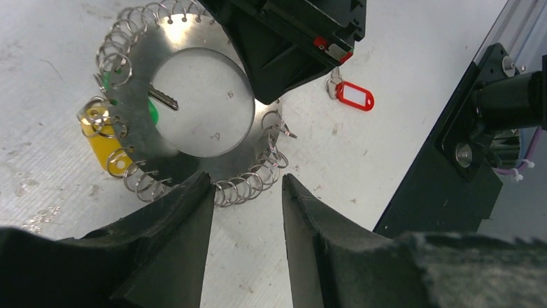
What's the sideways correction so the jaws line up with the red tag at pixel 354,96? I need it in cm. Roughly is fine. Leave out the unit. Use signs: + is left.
-10
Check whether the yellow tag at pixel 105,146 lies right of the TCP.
no
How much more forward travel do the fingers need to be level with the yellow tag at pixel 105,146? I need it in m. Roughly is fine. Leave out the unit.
0.05
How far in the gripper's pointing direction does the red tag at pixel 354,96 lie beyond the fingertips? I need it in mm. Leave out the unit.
148
